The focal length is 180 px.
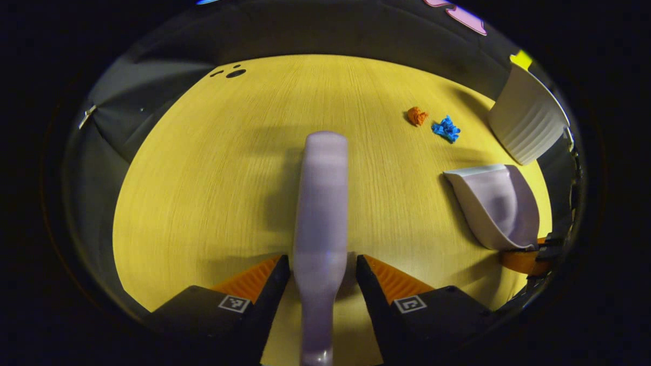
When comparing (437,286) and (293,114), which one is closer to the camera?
(437,286)

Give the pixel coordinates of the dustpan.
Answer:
(495,205)

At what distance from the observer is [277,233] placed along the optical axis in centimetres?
15.2

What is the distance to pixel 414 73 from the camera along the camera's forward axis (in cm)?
34.0

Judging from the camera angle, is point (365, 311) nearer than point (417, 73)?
Yes

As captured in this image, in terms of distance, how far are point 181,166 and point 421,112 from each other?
39.8 cm

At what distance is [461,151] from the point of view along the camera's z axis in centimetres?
21.6

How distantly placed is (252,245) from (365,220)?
113 mm

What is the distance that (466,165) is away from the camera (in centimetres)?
20.4

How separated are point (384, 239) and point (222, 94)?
1.257 ft

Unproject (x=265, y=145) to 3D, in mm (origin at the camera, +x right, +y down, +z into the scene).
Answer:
(-74, -52, 199)

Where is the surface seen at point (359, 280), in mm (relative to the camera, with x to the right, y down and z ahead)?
(28, 90, 119)

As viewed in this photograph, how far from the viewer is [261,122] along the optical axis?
0.218m

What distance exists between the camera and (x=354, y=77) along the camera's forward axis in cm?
28.8

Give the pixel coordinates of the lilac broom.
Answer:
(321,203)

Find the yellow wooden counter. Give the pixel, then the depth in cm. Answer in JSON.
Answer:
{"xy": [206, 192], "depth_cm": 16.7}

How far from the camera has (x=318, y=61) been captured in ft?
1.062

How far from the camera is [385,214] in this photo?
16.5 cm

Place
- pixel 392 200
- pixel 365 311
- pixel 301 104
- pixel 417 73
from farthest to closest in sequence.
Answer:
pixel 417 73 > pixel 301 104 > pixel 392 200 > pixel 365 311

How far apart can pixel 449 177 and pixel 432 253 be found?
10.9 cm
